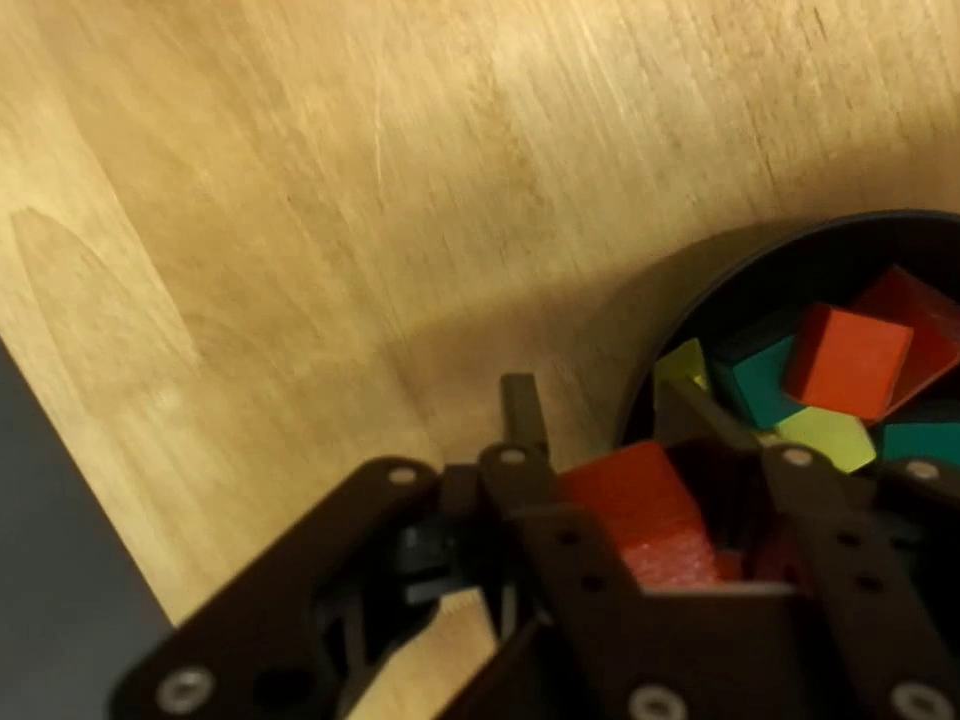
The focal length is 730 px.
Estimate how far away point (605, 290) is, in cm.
29.3
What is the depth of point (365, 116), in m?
0.278
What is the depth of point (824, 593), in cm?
8.7
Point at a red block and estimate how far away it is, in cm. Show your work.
Position in the image: (852, 346)
Opposite edges: (833, 410), (859, 314)
Apparent size = sqrt((859 - 833)**2 + (410 - 314)**2) = 99 px
Physical size ~ 3.2 cm
Distance = focal length * physical size / apparent size = 730 * 3.2 / 99 = 23.6 cm
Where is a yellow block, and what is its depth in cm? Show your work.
Position in the image: (821, 428)
Opposite edges: (794, 414), (874, 458)
Apparent size = sqrt((874 - 794)**2 + (458 - 414)**2) = 91 px
Physical size ~ 3.5 cm
Distance = focal length * physical size / apparent size = 730 * 3.5 / 91 = 28.1 cm
